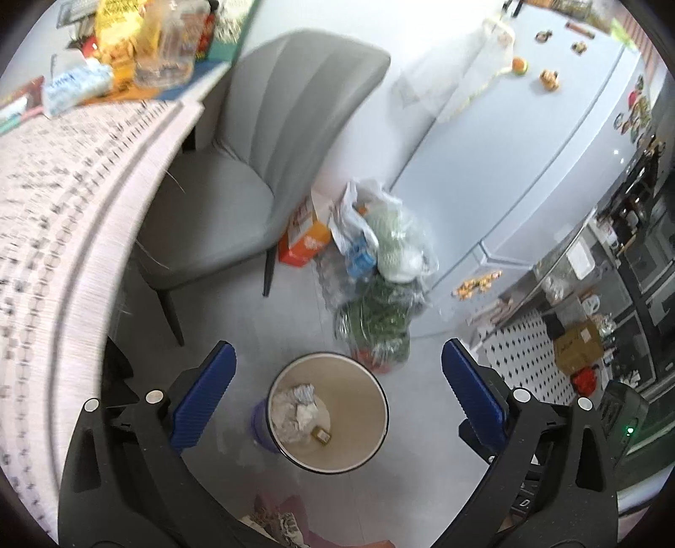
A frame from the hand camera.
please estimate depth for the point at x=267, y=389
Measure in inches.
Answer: 30.8 inches
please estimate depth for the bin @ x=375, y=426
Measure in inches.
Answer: 18.2 inches
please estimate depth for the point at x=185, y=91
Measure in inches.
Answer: 12.0 inches
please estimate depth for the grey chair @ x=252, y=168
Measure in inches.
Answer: 28.2 inches
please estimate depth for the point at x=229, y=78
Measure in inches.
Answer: 22.2 inches
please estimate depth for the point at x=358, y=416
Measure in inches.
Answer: 20.8 inches
